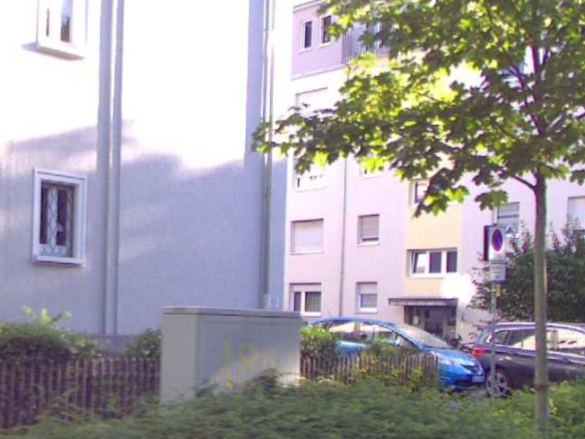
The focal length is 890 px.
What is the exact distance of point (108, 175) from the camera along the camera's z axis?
13.9 meters

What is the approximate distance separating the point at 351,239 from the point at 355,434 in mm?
34917

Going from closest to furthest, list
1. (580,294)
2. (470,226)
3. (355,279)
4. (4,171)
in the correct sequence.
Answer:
(4,171), (580,294), (470,226), (355,279)

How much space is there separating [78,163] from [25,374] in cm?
568

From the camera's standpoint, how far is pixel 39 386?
837 cm

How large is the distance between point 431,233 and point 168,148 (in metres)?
24.0

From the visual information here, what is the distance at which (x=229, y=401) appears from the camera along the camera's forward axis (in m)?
5.10

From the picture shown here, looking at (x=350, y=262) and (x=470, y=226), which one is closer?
(x=470, y=226)

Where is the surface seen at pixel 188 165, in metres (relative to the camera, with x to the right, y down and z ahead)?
(-1.74, -0.89, 15.28)

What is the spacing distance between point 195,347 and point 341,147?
3.82 metres

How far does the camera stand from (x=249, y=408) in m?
5.08

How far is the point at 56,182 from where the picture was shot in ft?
43.7

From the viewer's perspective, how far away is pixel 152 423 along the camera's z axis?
477cm

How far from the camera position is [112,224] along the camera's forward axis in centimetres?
1386

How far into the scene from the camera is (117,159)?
14006 mm

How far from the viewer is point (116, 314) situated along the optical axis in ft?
45.3

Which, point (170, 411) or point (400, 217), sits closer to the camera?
point (170, 411)

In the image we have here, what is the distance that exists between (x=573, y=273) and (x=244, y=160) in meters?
17.8

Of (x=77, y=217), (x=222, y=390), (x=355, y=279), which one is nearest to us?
(x=222, y=390)

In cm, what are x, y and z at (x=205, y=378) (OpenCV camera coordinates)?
(-54, 96, 564)

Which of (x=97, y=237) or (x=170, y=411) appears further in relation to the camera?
(x=97, y=237)

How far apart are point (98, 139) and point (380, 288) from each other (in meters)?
26.1

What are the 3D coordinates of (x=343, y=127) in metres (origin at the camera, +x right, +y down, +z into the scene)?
(0.42, -0.80, 8.76)
